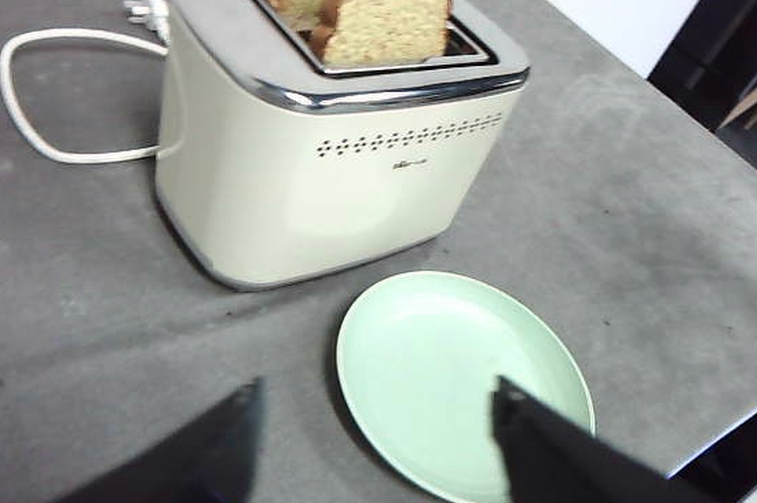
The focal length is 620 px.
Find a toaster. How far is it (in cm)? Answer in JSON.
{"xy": [326, 147], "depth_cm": 38.0}
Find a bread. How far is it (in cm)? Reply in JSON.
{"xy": [390, 17], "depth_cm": 40.1}
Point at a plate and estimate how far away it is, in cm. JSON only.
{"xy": [460, 382], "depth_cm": 47.3}
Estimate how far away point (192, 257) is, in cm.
48.3
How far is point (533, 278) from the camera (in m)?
0.60
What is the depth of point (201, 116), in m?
0.39
